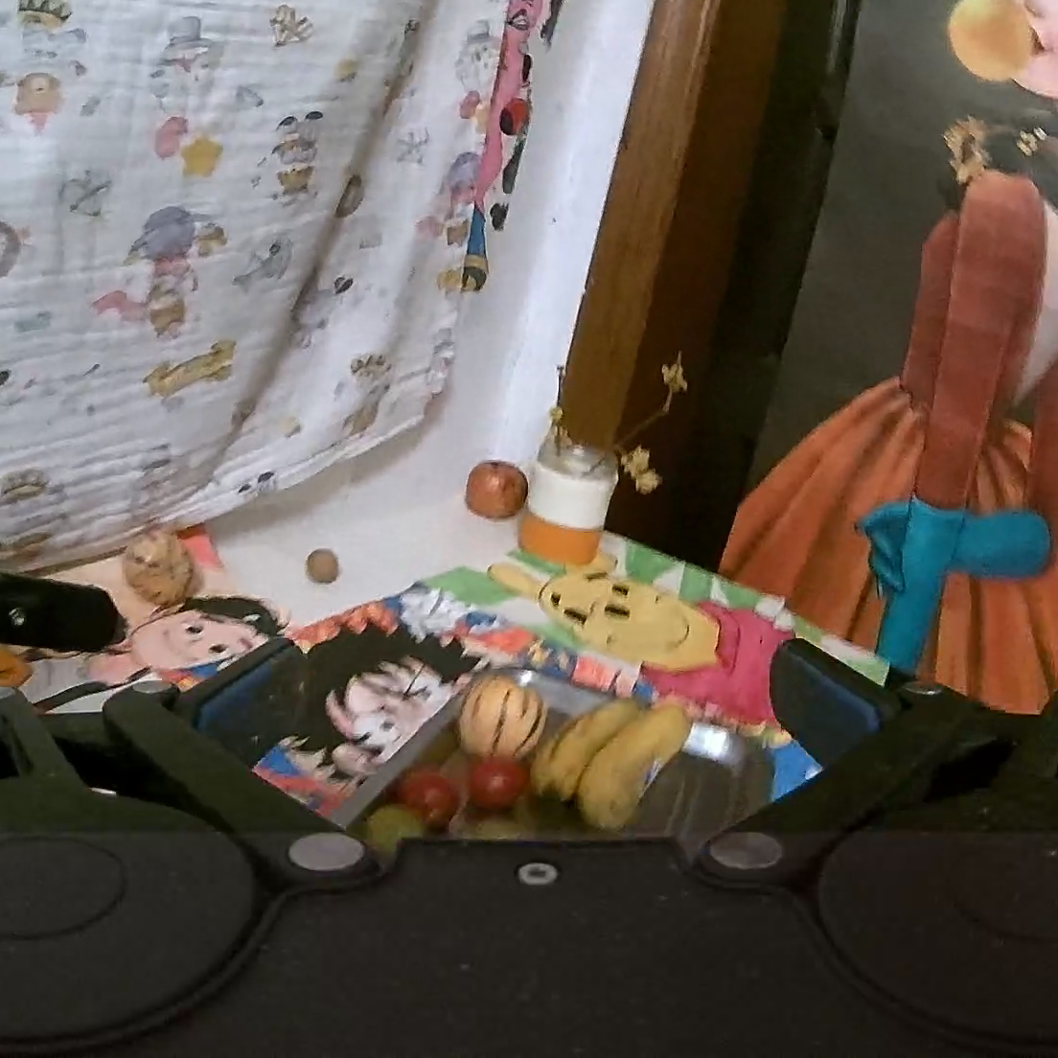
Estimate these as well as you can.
Ignore everything else; how wide is the jar? Use meters. Return JSON. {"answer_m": 0.077}
Estimate how far from the lens the patterned cloth at 144,129 is. Use meters. Return JSON. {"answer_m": 0.353}
How long is the jar physically? Use meters. Return JSON. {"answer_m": 0.115}
What's the distance to the jar from the camera position? Use meters. Return JSON. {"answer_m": 0.666}
In this picture, how far from the camera is the small brown ball at 494,484? Use meters. Return JSON. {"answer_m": 0.752}
